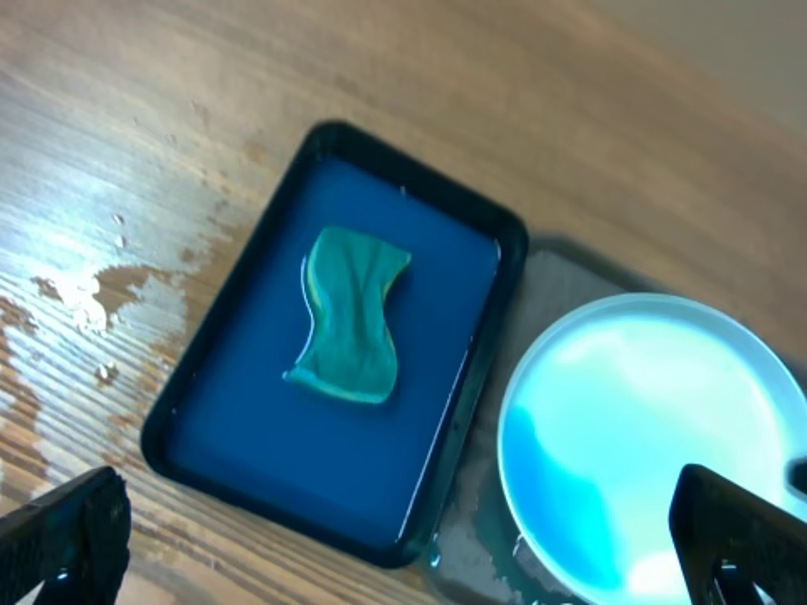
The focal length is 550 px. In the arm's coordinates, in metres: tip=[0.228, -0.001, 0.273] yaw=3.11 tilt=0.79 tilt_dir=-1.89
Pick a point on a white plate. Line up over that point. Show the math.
White plate: pixel (653, 389)
Going straight down, the gripper lands at: (276, 476)
Offset right in the image ~ 0.208 m
Offset up in the image ~ 0.053 m
Image right, in the arm's axes = (cos(yaw), sin(yaw)) = (cos(3.11), sin(3.11)) = (-1.000, 0.032)
Image up, in the arm's axes = (-sin(yaw), cos(yaw)) = (-0.032, -1.000)
Move = offset right * image right + offset up * image up = 0.208 * (-1.000, 0.032) + 0.053 * (-0.032, -1.000) = (-0.210, -0.046) m
Target = tip + move = (0.228, -0.001) + (-0.210, -0.046) = (0.018, -0.047) m
Length of the move = sqrt((-0.210)**2 + (-0.046)**2) = 0.215 m
Already lined up (within 0.02 m)? 0.215 >= 0.02, so no
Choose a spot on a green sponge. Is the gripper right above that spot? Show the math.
Green sponge: pixel (353, 266)
Going straight down, the gripper lands at: (276, 476)
Offset right in the image ~ 0.040 m
Offset up in the image ~ 0.140 m
Image right, in the arm's axes = (cos(yaw), sin(yaw)) = (cos(3.11), sin(3.11)) = (-1.000, 0.032)
Image up, in the arm's axes = (-sin(yaw), cos(yaw)) = (-0.032, -1.000)
Move = offset right * image right + offset up * image up = 0.040 * (-1.000, 0.032) + 0.140 * (-0.032, -1.000) = (-0.044, -0.139) m
Target = tip + move = (0.228, -0.001) + (-0.044, -0.139) = (0.184, -0.140) m
Length of the move = sqrt((-0.044)**2 + (-0.139)**2) = 0.146 m
Lined up (within 0.02 m)? 0.146 >= 0.02, so no
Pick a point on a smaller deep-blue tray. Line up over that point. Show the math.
Smaller deep-blue tray: pixel (330, 464)
Going straight down, the gripper lands at: (276, 476)
Offset right in the image ~ 0.035 m
Offset up in the image ~ 0.007 m
Image right, in the arm's axes = (cos(yaw), sin(yaw)) = (cos(3.11), sin(3.11)) = (-1.000, 0.032)
Image up, in the arm's axes = (-sin(yaw), cos(yaw)) = (-0.032, -1.000)
Move = offset right * image right + offset up * image up = 0.035 * (-1.000, 0.032) + 0.007 * (-0.032, -1.000) = (-0.035, -0.006) m
Target = tip + move = (0.228, -0.001) + (-0.035, -0.006) = (0.193, -0.007) m
Length of the move = sqrt((-0.035)**2 + (-0.006)**2) = 0.036 m
Already lined up (within 0.02 m)? 0.036 >= 0.02, so no
